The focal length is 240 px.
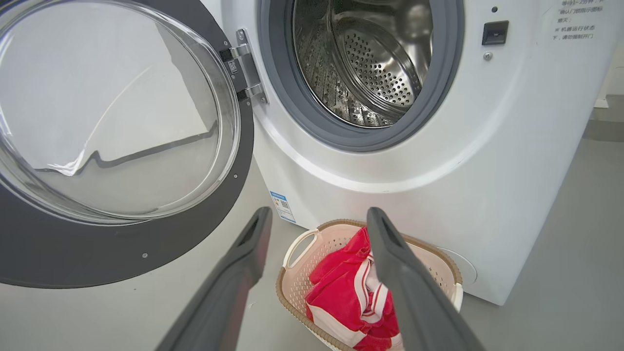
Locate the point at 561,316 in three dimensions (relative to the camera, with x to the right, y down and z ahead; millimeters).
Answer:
(476, 233, 423)

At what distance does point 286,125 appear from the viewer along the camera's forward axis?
0.537 meters

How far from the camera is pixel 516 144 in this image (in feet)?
0.916

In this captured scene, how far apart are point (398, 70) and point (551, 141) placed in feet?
1.701

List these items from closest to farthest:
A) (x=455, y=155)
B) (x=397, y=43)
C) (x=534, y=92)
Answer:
(x=534, y=92) < (x=455, y=155) < (x=397, y=43)

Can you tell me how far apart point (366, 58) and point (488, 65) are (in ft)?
1.722

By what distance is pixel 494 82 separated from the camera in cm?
27.1

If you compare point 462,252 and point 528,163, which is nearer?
point 528,163

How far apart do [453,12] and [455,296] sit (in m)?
0.374

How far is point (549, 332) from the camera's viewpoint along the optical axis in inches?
16.10

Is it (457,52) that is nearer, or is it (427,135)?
(457,52)

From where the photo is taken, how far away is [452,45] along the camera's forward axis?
0.902 feet

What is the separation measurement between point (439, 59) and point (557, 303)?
527 mm

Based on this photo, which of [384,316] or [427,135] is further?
[384,316]

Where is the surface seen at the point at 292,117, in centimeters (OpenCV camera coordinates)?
(-4.1, -16.4, 51.5)

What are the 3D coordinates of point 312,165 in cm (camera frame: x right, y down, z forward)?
(0.2, -6.4, 55.5)

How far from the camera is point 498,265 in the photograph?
1.288ft

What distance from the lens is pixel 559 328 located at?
16.12 inches

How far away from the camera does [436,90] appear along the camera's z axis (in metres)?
0.314

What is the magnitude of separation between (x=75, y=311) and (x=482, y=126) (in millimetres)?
1161

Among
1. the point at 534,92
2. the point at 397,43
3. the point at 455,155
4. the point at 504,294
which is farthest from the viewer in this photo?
the point at 397,43

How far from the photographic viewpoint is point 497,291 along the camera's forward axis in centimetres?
42.8

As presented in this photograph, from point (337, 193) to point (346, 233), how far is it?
0.100 m
